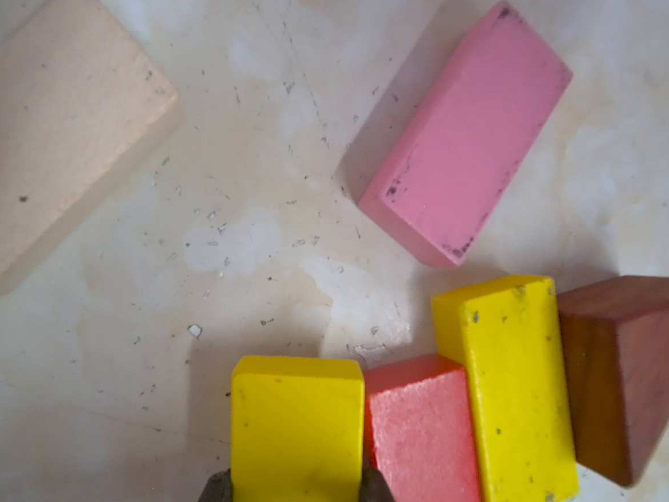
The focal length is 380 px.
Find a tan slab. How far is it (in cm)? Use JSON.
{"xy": [2, 171], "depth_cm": 7.9}
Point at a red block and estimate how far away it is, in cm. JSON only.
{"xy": [418, 403], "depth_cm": 9.8}
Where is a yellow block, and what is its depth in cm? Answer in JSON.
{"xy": [296, 458], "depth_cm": 8.6}
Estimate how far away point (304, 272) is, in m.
0.10
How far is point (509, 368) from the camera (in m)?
0.10
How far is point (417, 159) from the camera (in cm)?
9.4
